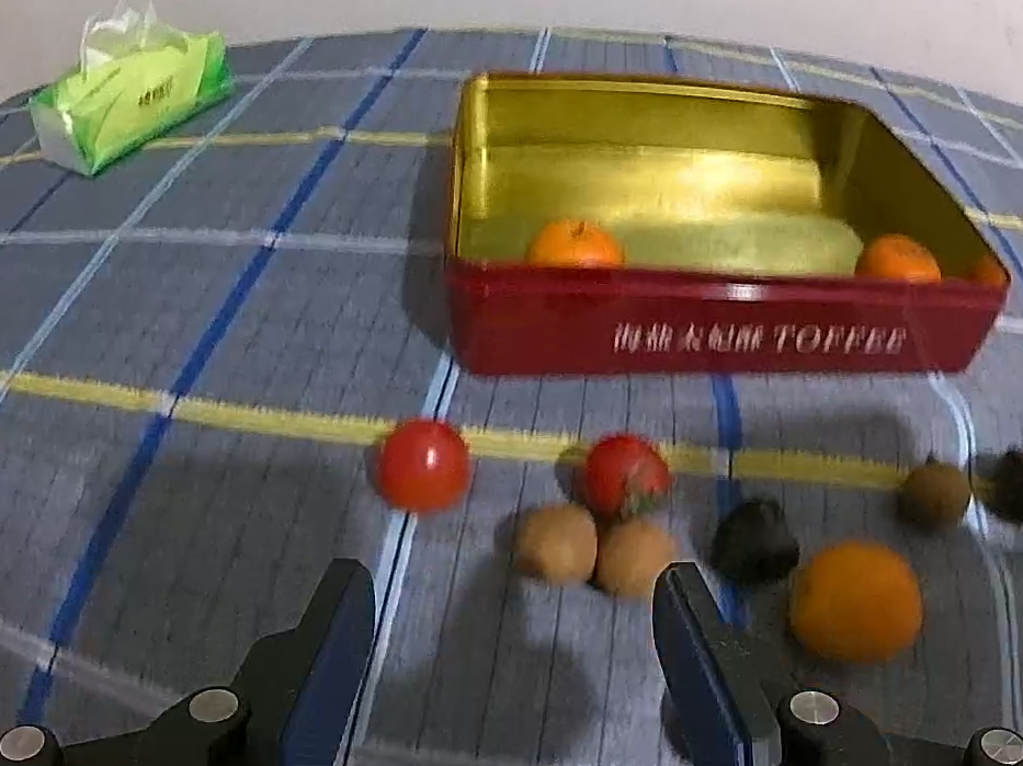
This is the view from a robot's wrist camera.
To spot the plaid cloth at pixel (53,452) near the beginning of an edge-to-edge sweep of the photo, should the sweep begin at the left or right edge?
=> Left
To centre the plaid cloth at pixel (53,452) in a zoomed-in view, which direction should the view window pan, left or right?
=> Left
